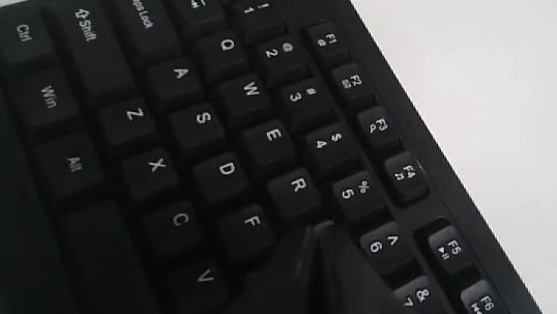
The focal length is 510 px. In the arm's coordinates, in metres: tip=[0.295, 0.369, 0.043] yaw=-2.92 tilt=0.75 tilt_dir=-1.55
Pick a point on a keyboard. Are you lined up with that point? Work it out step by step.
Keyboard: at (179, 112)
Going straight down, the gripper lands at: (289, 300)
Gap right in the image ≈ -0.038 m
Gap up in the image ≈ 0.058 m
Image right, in the arm's axes = (cos(yaw), sin(yaw)) = (cos(-2.92), sin(-2.92)) = (-0.976, -0.220)
Image up, in the arm's axes = (-sin(yaw), cos(yaw)) = (0.220, -0.976)
Move = gap right × image right + gap up × image up = -0.038 × (-0.976, -0.220) + 0.058 × (0.220, -0.976) = (0.050, -0.048) m
New position = tip + move = (0.295, 0.369) + (0.050, -0.048) = (0.345, 0.321) m
Distance to move = √(0.050² + (-0.048)²) = 0.069 m
Lined up (within 0.02 m)? 0.069 ≥ 0.02, so no
